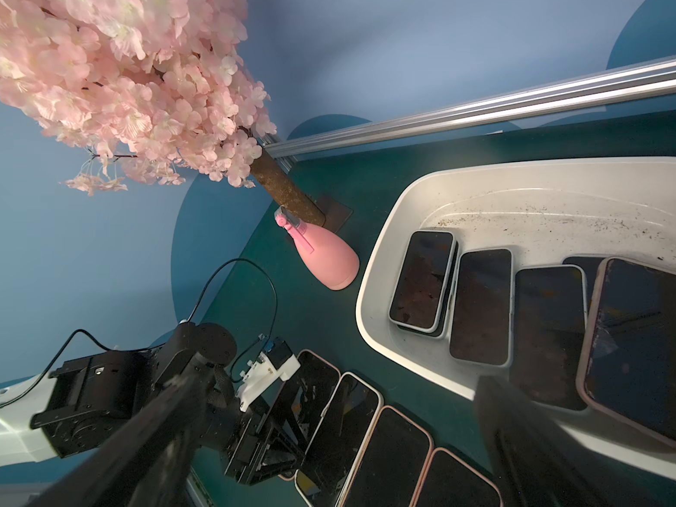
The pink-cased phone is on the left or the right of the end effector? right
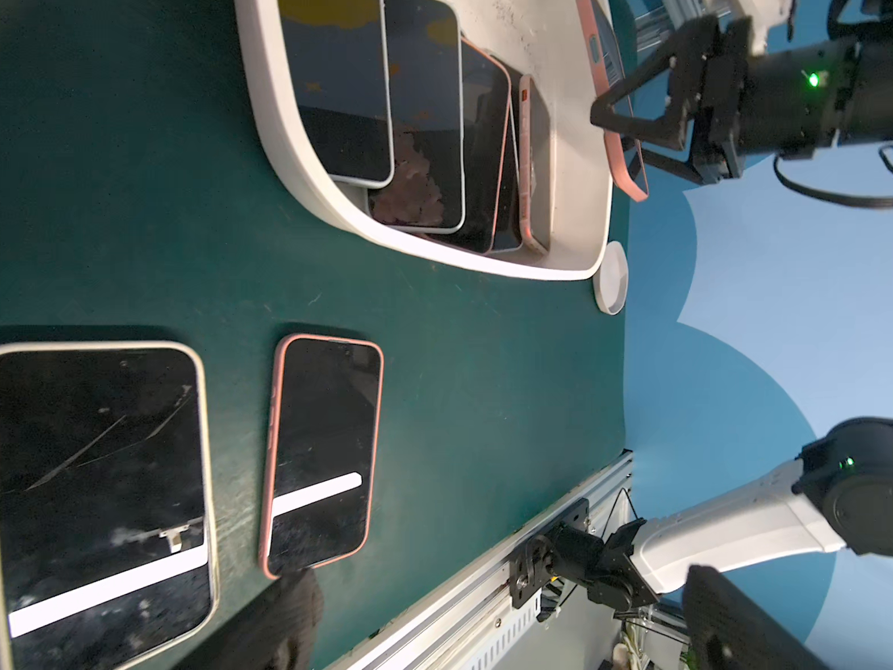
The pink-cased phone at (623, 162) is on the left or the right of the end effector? right
